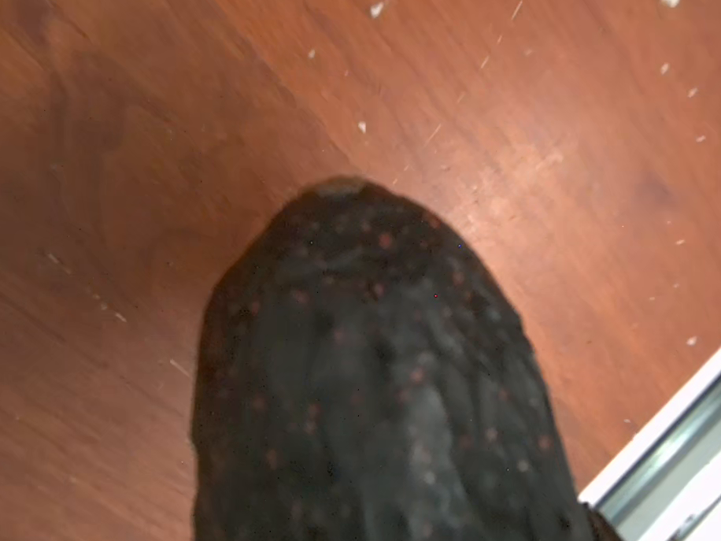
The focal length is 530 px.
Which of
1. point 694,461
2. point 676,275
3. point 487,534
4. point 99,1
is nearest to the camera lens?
point 487,534

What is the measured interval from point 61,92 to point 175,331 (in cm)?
6.0

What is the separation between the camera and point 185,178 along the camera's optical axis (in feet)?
0.445

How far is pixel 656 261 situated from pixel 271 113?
0.126 m

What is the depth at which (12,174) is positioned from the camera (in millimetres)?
130

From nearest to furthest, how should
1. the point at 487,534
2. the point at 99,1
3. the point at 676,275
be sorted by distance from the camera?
1. the point at 487,534
2. the point at 99,1
3. the point at 676,275

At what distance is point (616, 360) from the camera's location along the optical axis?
171mm

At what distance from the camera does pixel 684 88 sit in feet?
0.481

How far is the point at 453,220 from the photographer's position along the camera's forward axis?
14.9 cm

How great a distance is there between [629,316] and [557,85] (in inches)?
2.96

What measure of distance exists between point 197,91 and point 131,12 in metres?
0.021

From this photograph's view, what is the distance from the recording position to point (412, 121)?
13.9 cm

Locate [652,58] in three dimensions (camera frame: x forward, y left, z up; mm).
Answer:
(143, -86, 58)

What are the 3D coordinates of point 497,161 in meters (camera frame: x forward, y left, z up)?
(0.145, -0.039, 0.029)

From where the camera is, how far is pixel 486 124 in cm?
14.2

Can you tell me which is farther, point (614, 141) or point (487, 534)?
point (614, 141)

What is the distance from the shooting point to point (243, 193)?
5.45 inches

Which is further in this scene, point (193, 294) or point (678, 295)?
point (678, 295)

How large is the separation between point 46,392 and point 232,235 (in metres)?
0.059

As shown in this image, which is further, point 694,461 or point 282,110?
point 694,461

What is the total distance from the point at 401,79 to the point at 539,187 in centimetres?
5.0

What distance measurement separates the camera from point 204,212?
0.139 metres

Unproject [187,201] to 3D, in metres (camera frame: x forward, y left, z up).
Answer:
(0.138, 0.042, 0.016)
